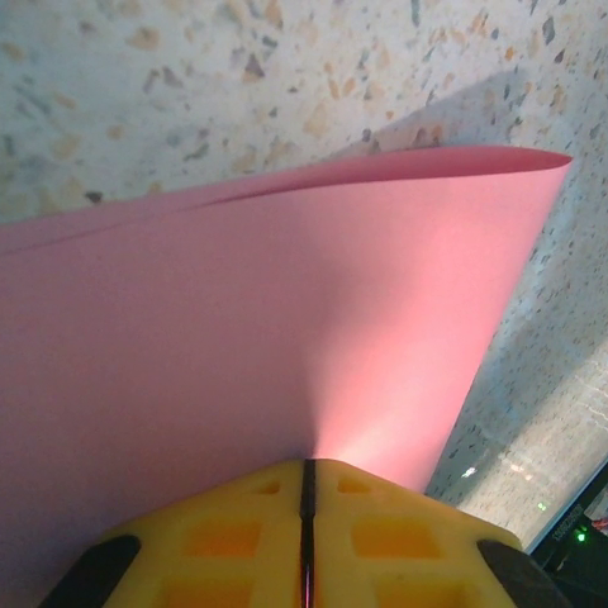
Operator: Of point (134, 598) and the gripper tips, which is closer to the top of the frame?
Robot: the gripper tips
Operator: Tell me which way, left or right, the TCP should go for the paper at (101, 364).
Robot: left
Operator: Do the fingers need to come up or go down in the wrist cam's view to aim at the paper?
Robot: up
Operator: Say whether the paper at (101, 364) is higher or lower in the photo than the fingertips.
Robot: higher
